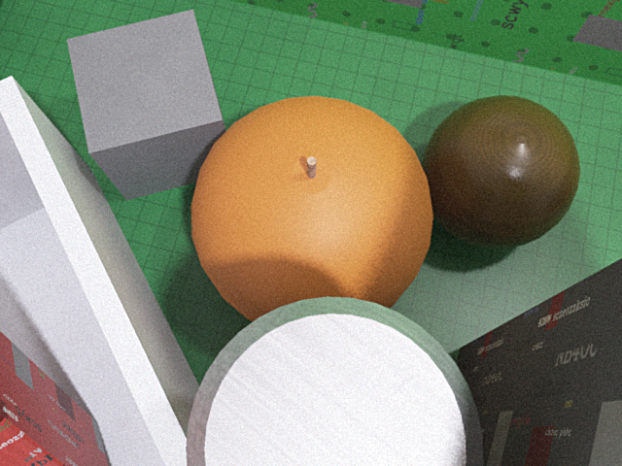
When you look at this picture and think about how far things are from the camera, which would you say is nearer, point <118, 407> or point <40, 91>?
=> Point <118, 407>, I think.
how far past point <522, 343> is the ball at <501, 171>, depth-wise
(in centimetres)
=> Around 4.7cm deeper.
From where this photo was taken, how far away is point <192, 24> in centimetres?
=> Its depth is about 23.6cm.
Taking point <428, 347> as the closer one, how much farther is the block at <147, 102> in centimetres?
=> The block at <147, 102> is farther by 11.0cm.
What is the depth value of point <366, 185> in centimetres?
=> It's about 18.8cm away.
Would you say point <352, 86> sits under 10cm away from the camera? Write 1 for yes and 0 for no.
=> 0
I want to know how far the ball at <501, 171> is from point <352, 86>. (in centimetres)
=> That's roughly 9.4cm.
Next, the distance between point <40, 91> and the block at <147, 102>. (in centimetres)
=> Close to 8.3cm.
